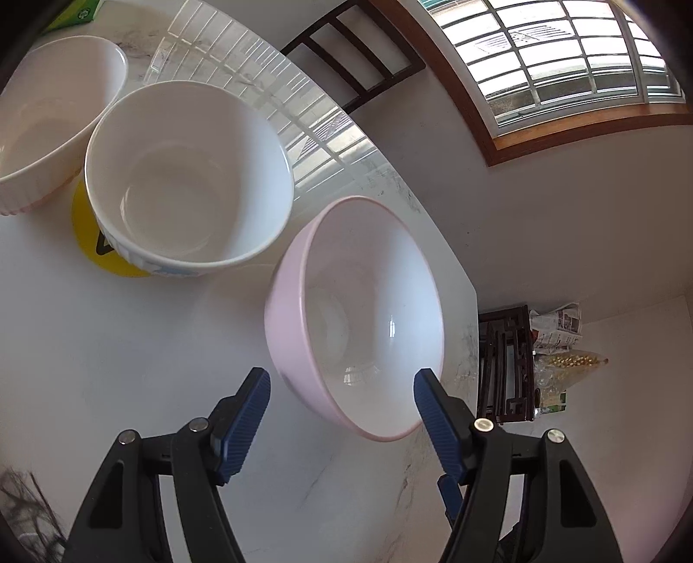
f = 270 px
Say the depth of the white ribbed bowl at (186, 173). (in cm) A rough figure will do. 14 centimeters.
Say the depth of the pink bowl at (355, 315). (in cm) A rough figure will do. 21 centimeters.
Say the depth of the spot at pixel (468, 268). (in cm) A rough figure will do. 149 centimeters.
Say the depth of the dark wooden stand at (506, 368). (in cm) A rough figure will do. 181 centimeters.
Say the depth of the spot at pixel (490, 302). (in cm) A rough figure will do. 180 centimeters.
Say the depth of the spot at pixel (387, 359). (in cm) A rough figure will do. 20 centimeters.
